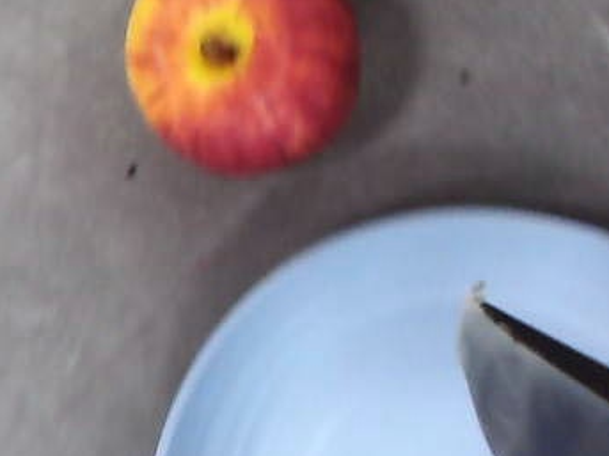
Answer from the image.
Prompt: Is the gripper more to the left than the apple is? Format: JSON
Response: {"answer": true}

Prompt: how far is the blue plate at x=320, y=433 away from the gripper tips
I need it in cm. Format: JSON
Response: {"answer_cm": 14.5}

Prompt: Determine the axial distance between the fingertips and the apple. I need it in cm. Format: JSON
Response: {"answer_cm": 10.0}

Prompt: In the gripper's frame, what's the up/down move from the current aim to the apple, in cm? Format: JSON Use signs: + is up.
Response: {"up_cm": 2.6}

